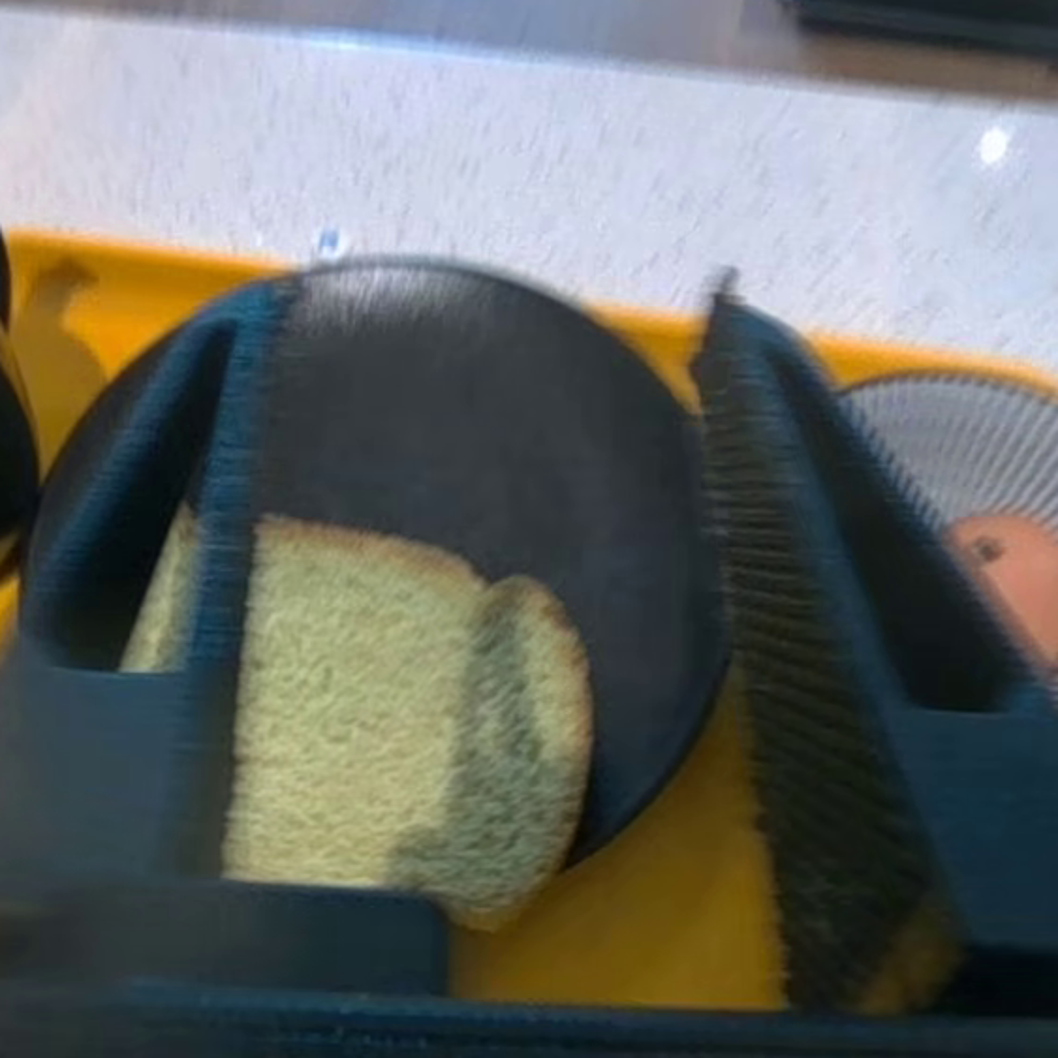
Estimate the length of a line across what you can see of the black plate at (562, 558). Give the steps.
Real size ≈ 18.1 cm
Edges: (307, 271), (704, 718)
Size in pixels = √((704 − 307)² + (718 − 271)²) = 598 px
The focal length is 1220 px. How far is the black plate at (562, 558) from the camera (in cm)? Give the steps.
Depth = focal length × real size / size in pixels = 1220 × 18.1 / 598 = 36.9 cm
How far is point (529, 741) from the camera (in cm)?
29.5
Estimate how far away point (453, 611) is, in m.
0.319
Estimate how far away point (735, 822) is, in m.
0.311
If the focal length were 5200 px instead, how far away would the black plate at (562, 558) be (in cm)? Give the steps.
Depth = focal length × real size / size in pixels = 5200 × 18.1 / 598 = 157.4 cm
